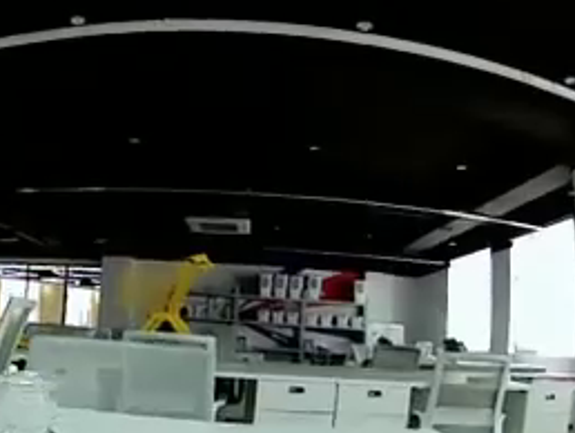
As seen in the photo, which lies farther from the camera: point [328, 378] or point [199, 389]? It's point [328, 378].
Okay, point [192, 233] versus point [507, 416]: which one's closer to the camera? Point [507, 416], it seems.
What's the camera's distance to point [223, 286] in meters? Point [223, 286] sits about 5.70 m away.
